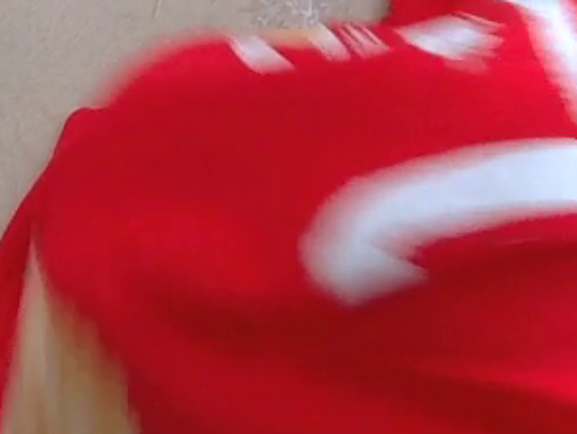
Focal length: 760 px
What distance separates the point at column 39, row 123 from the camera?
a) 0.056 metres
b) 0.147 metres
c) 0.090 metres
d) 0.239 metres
d

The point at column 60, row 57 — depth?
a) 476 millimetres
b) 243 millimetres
b

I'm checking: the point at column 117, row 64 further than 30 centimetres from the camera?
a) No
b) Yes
a

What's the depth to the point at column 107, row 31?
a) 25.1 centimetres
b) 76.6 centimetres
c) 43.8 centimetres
a

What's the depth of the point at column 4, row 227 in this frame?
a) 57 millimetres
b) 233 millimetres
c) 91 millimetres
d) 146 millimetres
b

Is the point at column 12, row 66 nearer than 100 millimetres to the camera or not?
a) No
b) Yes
a

